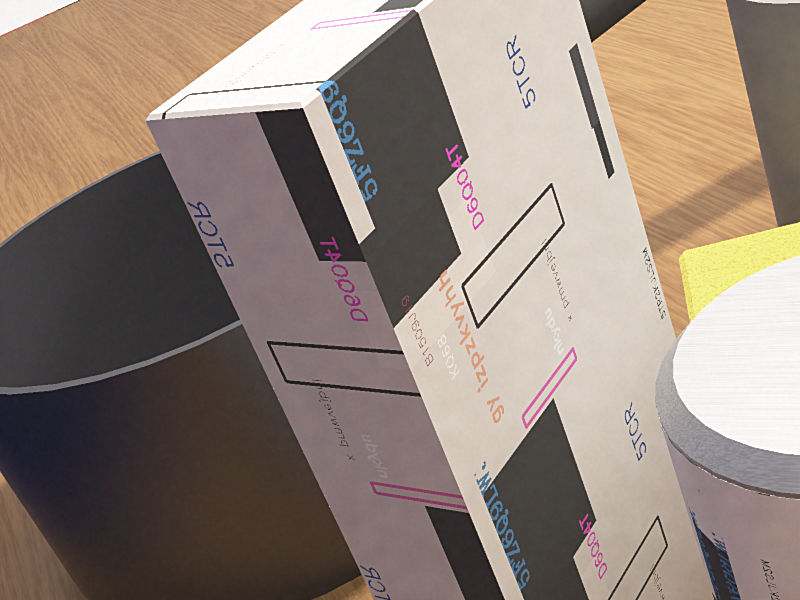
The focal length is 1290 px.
At what distance from the camera does point <581, 305> appear (centimeters)?
Answer:
Maybe 27.1 cm.
If you stretched a string from point <282, 590> straight to point <786, 20>, how long would it be (centimeters)?
Answer:
My estimate is 23.1 cm.
So how far away from us is point <527, 7> in this picture (centimeters)?
Answer:
25.1 cm, roughly.
Answer this for the image: point <282, 590> closer to the camera than point <551, 144>? (Y/N)
Answer:
N
Is it point <786, 20> or point <618, 309> that's farther from the camera?
Answer:
Point <786, 20> is farther.
the depth at point <570, 464> (centimeters)?
Answer:
It's roughly 27.0 cm from the lens.
